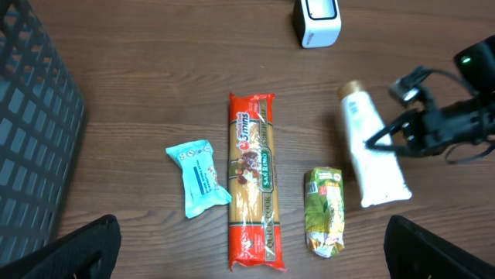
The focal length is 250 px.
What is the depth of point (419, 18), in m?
0.701
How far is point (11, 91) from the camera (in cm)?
25.8
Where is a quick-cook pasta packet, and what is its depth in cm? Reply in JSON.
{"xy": [255, 239], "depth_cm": 38.5}
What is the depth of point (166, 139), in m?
0.466
